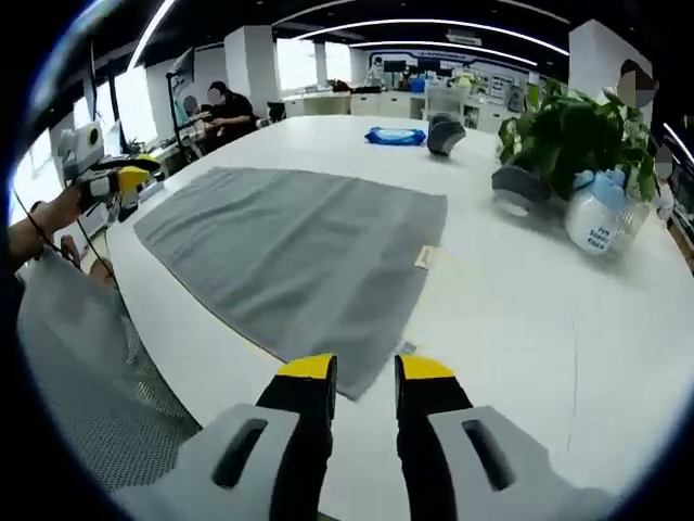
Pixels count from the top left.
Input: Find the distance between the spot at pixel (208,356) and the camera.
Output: Maybe 178mm.
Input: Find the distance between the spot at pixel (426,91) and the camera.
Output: Maybe 2162mm.
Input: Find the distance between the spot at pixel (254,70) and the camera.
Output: Maybe 2838mm.
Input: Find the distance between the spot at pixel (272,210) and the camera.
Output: Maybe 361mm.
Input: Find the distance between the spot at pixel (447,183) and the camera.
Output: Maybe 409mm.
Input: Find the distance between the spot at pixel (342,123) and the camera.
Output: Maybe 870mm.
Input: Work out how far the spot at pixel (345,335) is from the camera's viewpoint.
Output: The camera is 199mm from the spot at pixel (345,335).
